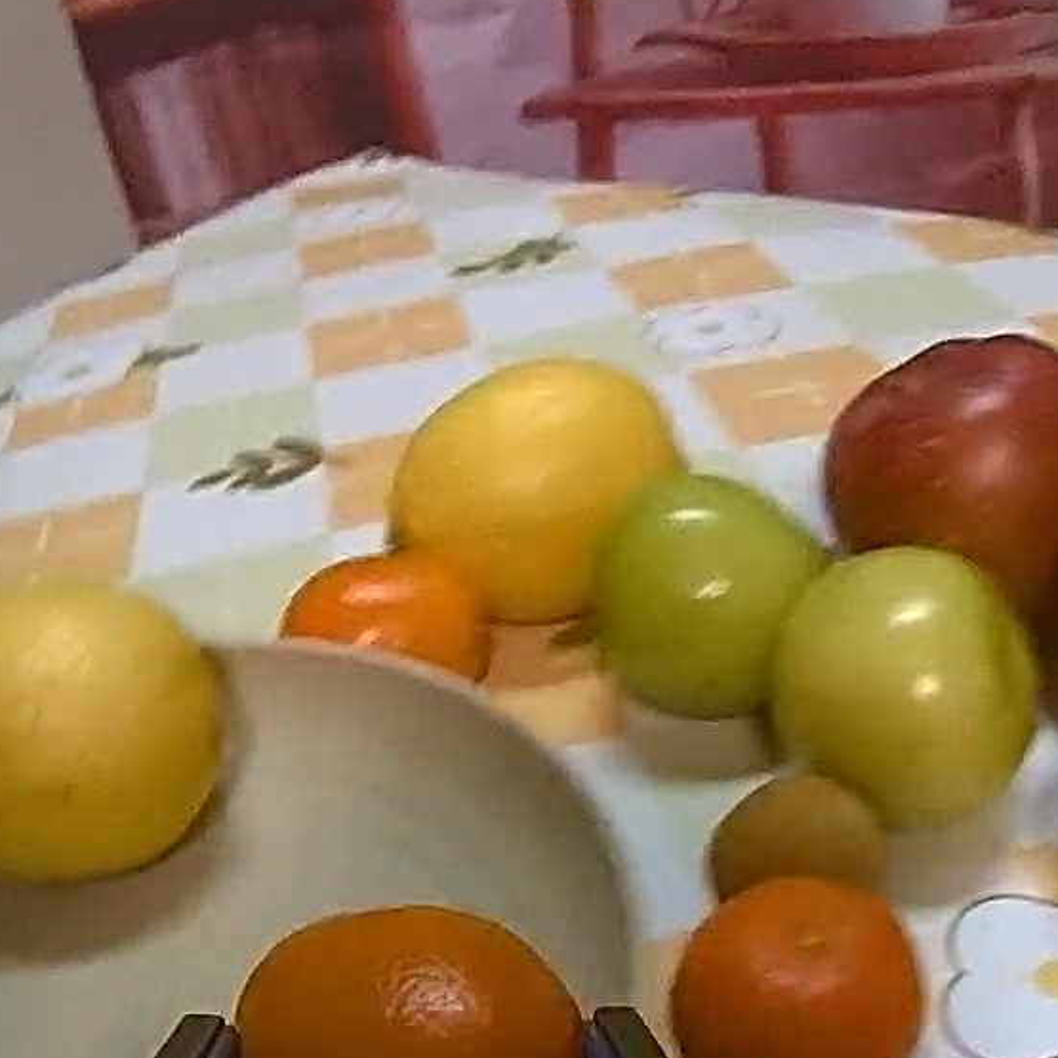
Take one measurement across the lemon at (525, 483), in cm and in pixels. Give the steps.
Physical size ≈ 5.3 cm
Opposite edges: (465, 574), (603, 366)
Apparent size = sqrt((603 - 465)^2 + (574 - 366)^2) = 250 px
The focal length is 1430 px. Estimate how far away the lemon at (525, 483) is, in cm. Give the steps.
Depth = focal length * physical size / apparent size = 1430 * 5.3 / 250 = 30.3 cm
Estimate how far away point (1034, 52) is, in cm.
85.9
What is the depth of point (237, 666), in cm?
27.7
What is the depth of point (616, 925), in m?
0.201
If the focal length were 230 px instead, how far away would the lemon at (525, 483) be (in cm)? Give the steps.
Depth = focal length * physical size / apparent size = 230 * 5.3 / 250 = 4.9 cm
